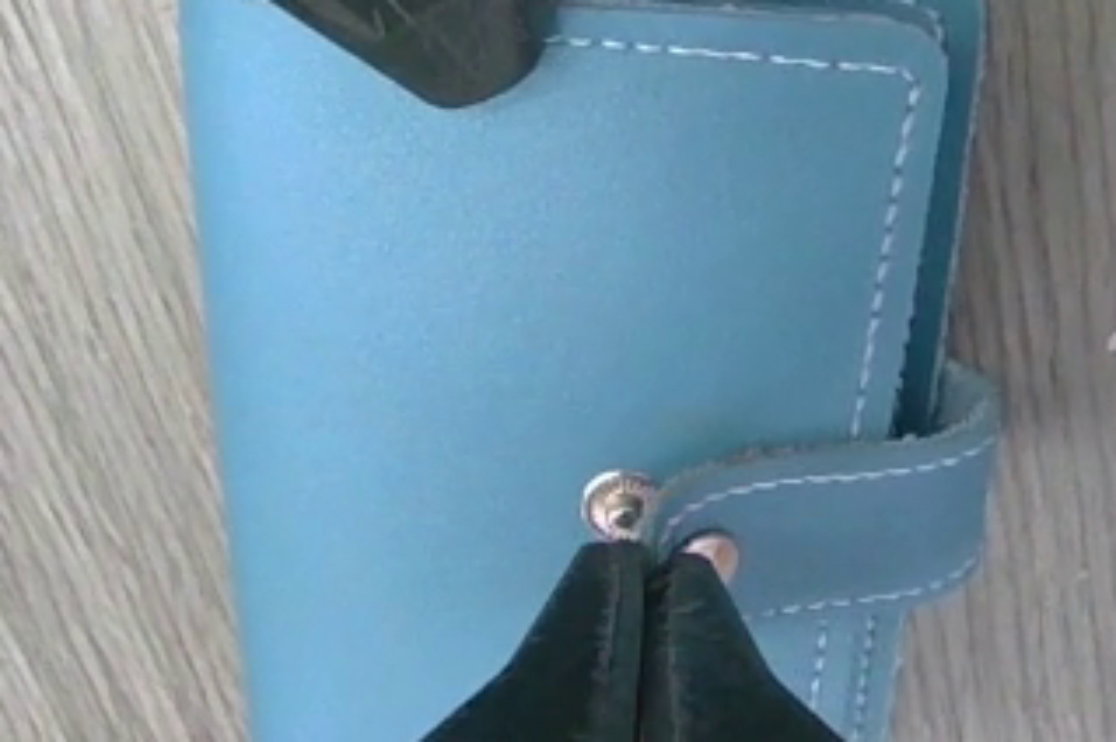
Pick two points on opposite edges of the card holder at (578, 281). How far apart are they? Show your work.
Actual size ≈ 7.5 cm
Edge pixels: (216, 389), (943, 358)
Size in the image = √((943 - 216)² + (389 - 358)²) = 728 px
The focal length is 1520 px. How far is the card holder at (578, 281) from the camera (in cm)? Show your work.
Distance = focal length · actual size / size in the image = 1520 · 7.5 / 728 = 15.7 cm
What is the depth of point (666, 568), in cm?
13.8
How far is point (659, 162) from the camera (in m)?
0.14
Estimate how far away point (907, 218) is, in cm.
13.8
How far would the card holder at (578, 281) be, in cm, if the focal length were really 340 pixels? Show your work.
Distance = focal length · actual size / size in the image = 340 · 7.5 / 728 = 3.5 cm
